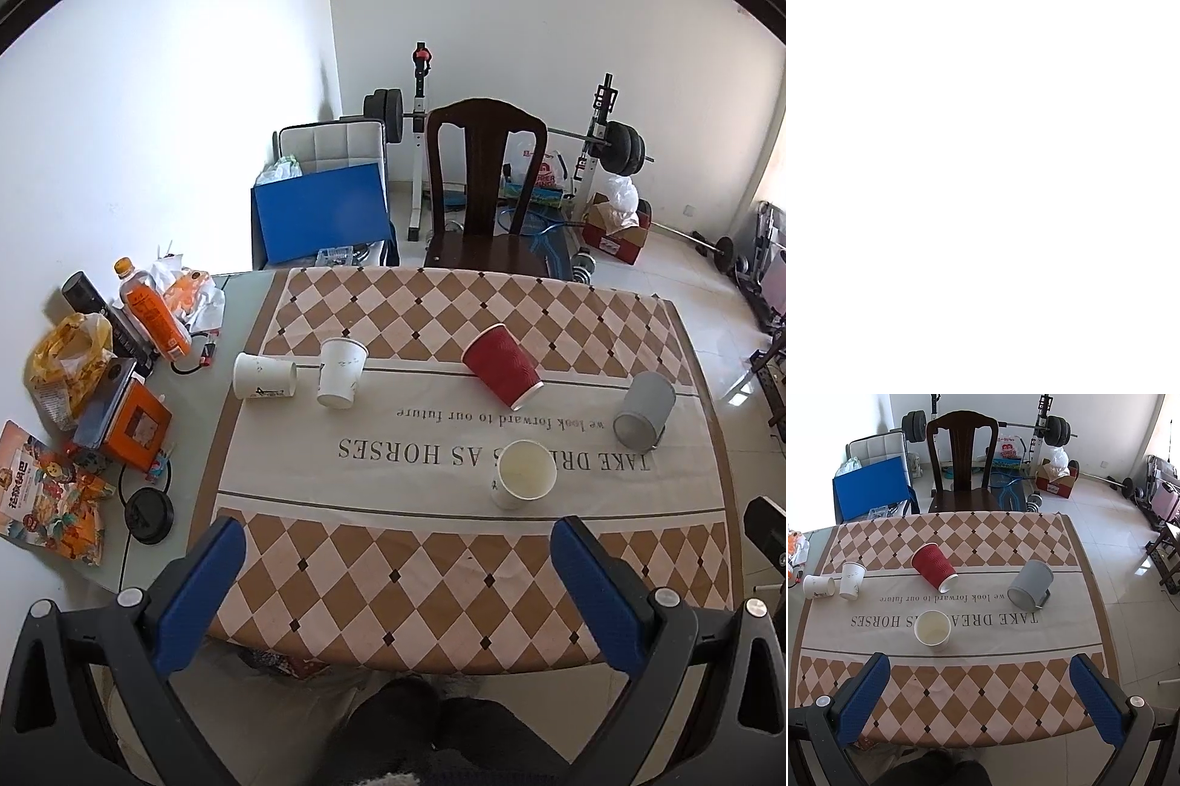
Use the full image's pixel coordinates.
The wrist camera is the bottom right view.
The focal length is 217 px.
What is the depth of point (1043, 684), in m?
0.450
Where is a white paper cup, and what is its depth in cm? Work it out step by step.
Location: (932, 630)
Endpoints: (932, 610), (932, 646)
Size in pixels = 646 - 610 = 36 px
True size ≈ 8.4 cm
Distance from the camera = focal length · true size / size in pixels = 217 · 8.4 / 36 = 50.6 cm
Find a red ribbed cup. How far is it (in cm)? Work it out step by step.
Location: (934, 567)
Endpoints: (924, 578), (945, 557)
Size in pixels = √((945 - 924)² + (578 - 557)²) = 30 px
True size ≈ 7.5 cm
Distance from the camera = focal length · true size / size in pixels = 217 · 7.5 / 30 = 54.2 cm
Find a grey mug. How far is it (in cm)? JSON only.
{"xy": [1031, 584], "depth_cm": 49.2}
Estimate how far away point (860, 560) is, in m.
0.611
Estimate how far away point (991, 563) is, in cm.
61.5
